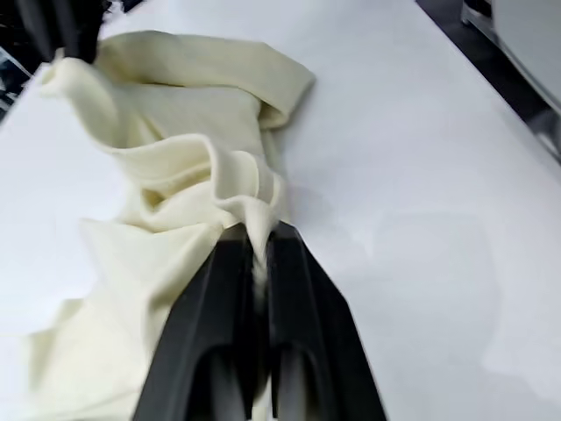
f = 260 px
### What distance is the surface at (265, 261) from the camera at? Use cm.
7.0 cm

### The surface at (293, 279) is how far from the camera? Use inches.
2.4 in

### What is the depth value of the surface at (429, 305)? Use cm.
12.4 cm

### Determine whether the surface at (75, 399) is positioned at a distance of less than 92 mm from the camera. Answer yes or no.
no

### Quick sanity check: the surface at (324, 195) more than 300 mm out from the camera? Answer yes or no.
no

